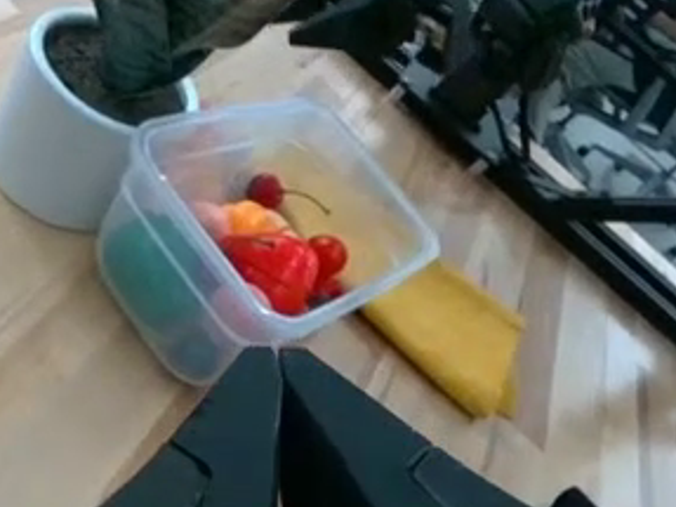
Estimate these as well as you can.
Q: i need the depth for the spot at 429,239
[A] 44 cm [B] 144 cm [C] 80 cm [D] 262 cm
A: [A] 44 cm
Q: Nearer to camera: the spot at 448,369, or the spot at 158,78?
[A] the spot at 158,78 [B] the spot at 448,369
A: [A] the spot at 158,78
Q: How much distance separates the camera from the spot at 57,166?
[A] 12 cm [B] 36 cm [C] 17 cm [D] 25 cm
A: [B] 36 cm
Q: Do you think the spot at 427,298 or the spot at 648,279 is closer to the camera?
[A] the spot at 427,298 [B] the spot at 648,279
A: [A] the spot at 427,298
Q: Please give distance of the spot at 648,279 from the spot at 429,239.
[A] 48 cm [B] 25 cm [C] 13 cm [D] 91 cm
A: [A] 48 cm
Q: please estimate depth for the spot at 297,121
[A] 92 cm [B] 46 cm [C] 183 cm
A: [B] 46 cm
